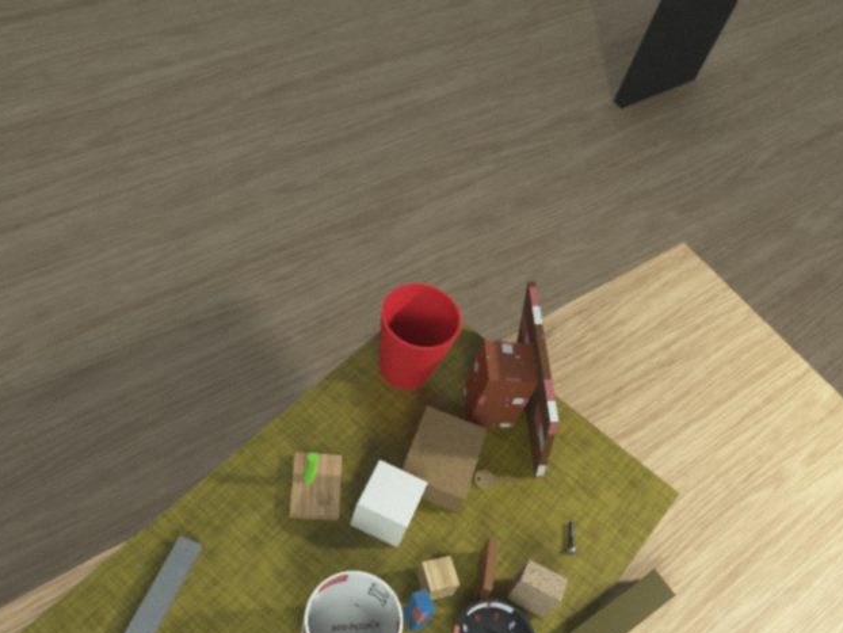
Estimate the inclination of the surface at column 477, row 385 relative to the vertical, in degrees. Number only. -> 0
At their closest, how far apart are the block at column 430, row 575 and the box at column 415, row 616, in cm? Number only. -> 1.1
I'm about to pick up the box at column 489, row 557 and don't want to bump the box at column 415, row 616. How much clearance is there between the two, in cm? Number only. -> 5.7
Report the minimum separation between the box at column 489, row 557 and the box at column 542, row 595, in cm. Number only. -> 2.3
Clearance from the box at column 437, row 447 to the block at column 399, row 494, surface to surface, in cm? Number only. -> 0.5
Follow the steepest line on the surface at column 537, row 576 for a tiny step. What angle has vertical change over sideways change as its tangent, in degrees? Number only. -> 0
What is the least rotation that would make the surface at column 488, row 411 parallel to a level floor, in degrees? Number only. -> 90
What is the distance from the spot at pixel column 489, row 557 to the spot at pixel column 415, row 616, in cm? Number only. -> 9.4
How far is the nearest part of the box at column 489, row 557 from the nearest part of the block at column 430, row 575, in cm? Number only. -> 2.2
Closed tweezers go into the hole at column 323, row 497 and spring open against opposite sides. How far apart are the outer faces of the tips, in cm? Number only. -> 1.7
